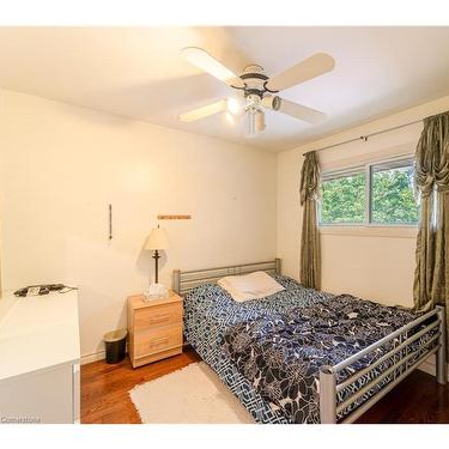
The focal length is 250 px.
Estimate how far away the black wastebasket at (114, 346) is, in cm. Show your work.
Opposite edges: (115, 330), (115, 363)
Actual size ≈ 33.4 cm
Size in the image = 363 − 330 = 33 px
Depth = focal length × actual size ÷ size in the image = 250 × 33.4 ÷ 33 = 253.0 cm
